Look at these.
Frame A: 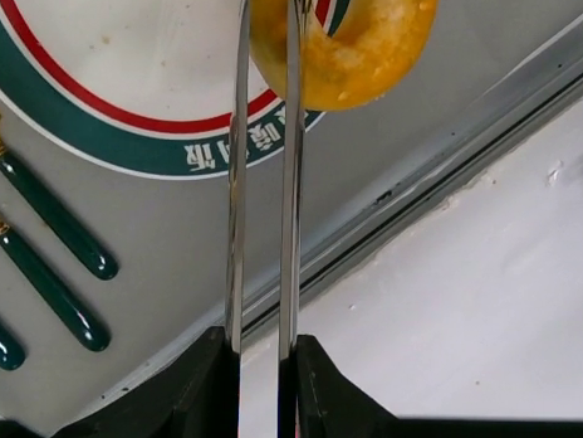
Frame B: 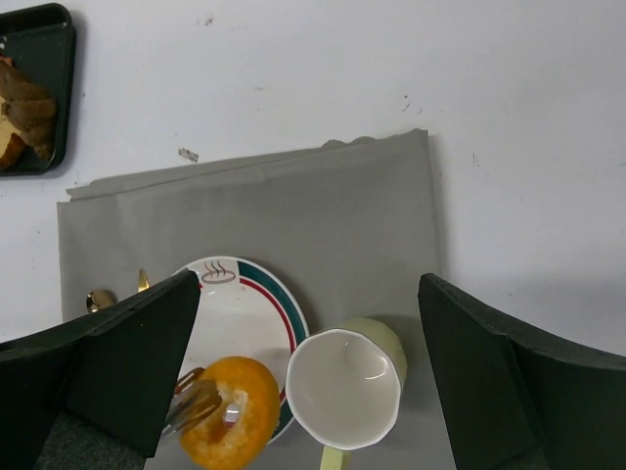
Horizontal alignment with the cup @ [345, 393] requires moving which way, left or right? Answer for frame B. Right
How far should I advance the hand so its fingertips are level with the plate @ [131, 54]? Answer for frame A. 0.151 meters
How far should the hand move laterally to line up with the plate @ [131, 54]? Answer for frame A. 0.066 meters to the left
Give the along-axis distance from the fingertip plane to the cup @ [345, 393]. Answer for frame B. 0.014 meters
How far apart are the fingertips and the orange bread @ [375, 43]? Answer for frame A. 0.125 meters
